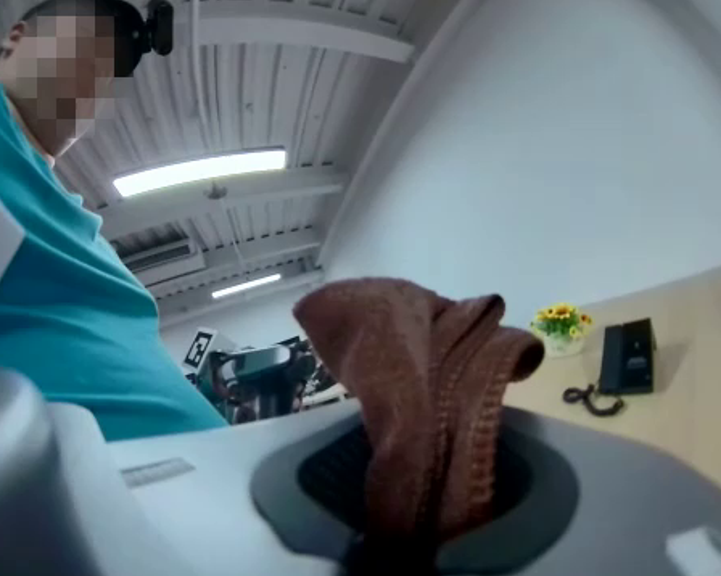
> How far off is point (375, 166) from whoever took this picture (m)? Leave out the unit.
2.12
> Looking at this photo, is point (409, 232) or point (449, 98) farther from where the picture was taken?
point (409, 232)
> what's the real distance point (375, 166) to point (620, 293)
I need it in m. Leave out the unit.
2.11
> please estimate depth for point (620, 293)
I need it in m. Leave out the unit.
0.70
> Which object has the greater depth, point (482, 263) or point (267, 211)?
point (267, 211)
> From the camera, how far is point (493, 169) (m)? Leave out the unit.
1.13
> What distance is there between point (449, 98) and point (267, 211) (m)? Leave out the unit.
2.60
